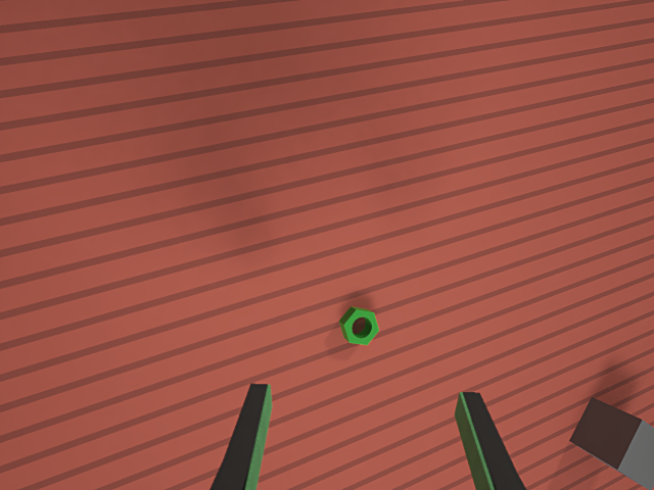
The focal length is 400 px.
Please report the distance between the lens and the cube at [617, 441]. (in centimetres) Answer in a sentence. Its depth is about 22 cm.
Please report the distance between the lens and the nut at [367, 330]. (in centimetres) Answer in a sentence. Its depth is about 20 cm.
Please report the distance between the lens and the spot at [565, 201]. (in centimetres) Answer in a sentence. Its depth is about 23 cm.
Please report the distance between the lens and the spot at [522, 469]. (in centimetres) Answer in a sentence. Its depth is about 23 cm.
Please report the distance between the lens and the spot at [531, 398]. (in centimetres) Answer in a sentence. Its depth is about 23 cm.
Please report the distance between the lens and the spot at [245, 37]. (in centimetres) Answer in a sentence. Its depth is about 18 cm.
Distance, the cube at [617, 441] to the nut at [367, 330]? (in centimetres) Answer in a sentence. The distance is about 16 cm.
